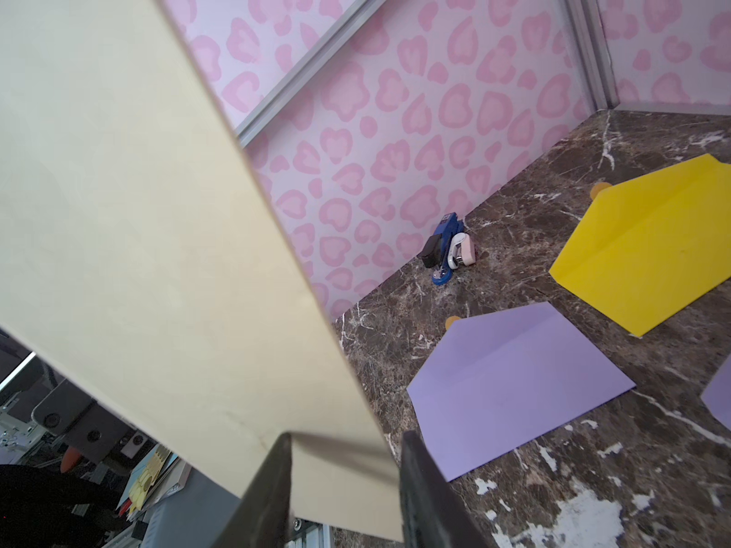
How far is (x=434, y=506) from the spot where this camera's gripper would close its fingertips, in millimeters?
36

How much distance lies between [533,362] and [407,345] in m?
0.193

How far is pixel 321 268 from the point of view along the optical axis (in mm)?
710

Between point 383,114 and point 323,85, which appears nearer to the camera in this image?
point 323,85

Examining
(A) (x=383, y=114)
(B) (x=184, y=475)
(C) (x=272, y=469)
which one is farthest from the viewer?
(B) (x=184, y=475)

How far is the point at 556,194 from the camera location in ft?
1.749

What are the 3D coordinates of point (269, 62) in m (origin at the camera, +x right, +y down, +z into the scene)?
(-0.165, -0.336, 0.512)

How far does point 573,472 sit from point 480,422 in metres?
0.095

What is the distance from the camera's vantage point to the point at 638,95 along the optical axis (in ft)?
1.867

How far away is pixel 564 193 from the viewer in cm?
52.4

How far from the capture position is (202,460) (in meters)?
0.118

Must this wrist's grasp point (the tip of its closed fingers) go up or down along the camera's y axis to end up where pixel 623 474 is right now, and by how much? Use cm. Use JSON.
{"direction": "down", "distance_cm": 10.9}

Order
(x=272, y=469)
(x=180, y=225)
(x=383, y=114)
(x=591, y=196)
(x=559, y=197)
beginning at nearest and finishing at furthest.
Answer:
1. (x=180, y=225)
2. (x=272, y=469)
3. (x=591, y=196)
4. (x=559, y=197)
5. (x=383, y=114)

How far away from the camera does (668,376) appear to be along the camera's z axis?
0.996ft

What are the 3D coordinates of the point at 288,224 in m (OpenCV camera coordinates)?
(-0.166, -0.099, 0.650)

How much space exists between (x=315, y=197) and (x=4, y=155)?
606 mm

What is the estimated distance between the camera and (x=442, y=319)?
0.516 metres

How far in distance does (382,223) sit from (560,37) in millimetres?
434

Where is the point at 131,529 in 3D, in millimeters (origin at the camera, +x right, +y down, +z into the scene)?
(-512, 520, 630)

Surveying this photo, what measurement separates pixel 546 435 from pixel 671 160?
387 millimetres

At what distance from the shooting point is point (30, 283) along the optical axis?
62 mm

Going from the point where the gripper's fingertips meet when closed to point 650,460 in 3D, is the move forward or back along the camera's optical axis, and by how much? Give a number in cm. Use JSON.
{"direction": "forward", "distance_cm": 18.0}

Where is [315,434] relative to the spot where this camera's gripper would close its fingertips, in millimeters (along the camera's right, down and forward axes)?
(-9, -4, 0)

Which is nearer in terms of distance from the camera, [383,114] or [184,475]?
[383,114]

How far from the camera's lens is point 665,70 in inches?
19.89

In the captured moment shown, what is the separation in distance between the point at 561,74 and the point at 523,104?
7.6cm

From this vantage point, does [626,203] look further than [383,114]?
No
